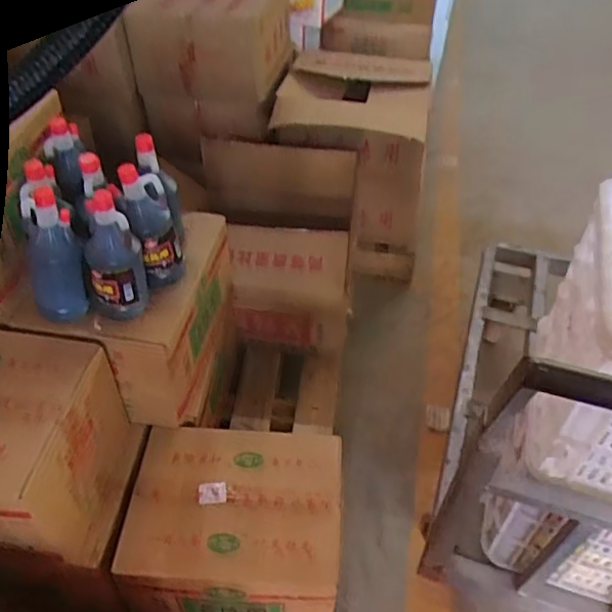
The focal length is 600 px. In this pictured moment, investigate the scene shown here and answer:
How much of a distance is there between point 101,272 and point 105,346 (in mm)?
122

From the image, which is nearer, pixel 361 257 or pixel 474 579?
pixel 474 579

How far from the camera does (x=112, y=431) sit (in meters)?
1.01

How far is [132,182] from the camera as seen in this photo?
99.1cm

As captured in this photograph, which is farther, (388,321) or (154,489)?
(388,321)

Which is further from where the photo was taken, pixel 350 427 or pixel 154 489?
pixel 350 427

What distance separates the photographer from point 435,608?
3.810ft

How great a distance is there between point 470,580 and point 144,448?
0.61 metres

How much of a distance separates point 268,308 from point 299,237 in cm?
18.9

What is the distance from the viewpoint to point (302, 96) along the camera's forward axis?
167.8cm

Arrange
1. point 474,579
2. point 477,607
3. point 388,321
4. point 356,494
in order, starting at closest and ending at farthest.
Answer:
point 474,579
point 477,607
point 356,494
point 388,321

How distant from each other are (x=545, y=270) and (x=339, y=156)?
2.037 ft

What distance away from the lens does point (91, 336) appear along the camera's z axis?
0.99 metres

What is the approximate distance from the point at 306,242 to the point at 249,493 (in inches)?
25.83

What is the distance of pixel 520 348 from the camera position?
5.219 feet

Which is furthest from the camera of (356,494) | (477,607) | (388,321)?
(388,321)

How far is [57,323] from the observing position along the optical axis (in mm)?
1015

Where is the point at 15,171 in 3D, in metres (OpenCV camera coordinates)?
(-0.502, -0.233, 1.033)

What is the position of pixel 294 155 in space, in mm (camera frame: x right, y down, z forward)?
(-31, -402, 1593)

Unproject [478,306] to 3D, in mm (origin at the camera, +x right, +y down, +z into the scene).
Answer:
(431, 1, 1493)

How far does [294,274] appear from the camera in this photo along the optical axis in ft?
4.72

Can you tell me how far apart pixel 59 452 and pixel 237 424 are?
0.55 m

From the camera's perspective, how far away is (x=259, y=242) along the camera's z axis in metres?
1.46
